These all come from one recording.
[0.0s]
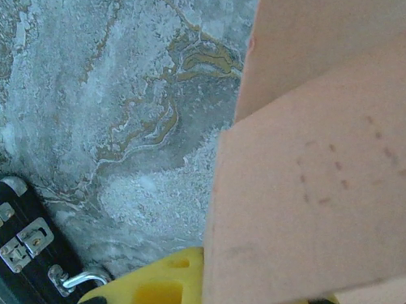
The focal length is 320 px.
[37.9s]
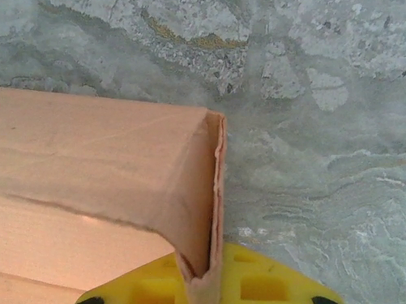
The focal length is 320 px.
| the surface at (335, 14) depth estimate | 10.3 centimeters |
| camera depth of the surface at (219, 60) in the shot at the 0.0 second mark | 12.5 centimeters |
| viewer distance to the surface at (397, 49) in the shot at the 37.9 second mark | 10.3 centimeters |
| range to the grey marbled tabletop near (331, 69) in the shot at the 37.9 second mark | 10.8 centimeters |
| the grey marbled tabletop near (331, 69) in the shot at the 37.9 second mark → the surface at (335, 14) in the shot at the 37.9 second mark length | 1.8 centimeters |
